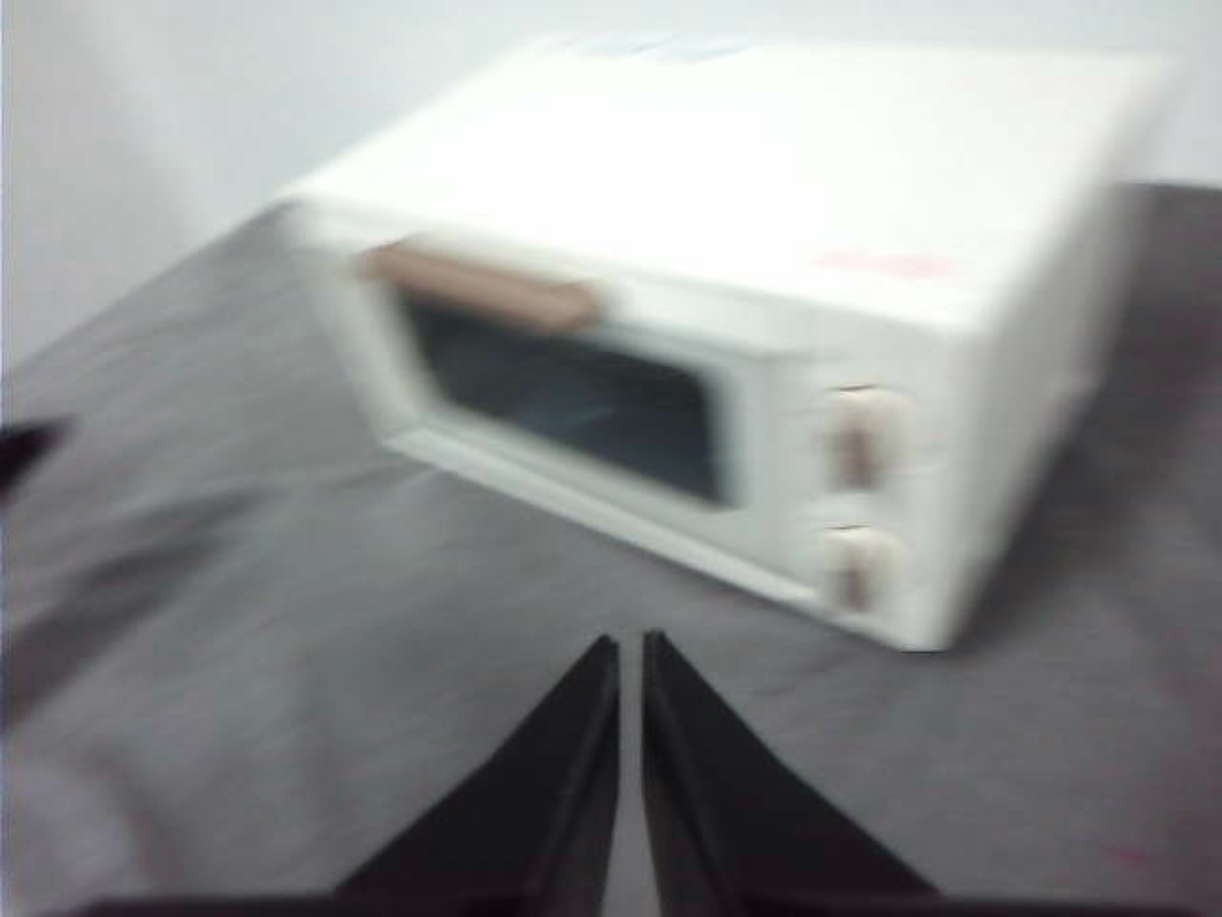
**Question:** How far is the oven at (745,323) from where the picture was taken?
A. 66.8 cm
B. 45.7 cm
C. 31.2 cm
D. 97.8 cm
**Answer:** C

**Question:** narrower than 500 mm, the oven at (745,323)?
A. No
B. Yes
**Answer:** B

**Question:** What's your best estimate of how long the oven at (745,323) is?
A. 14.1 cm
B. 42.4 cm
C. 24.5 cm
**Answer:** B

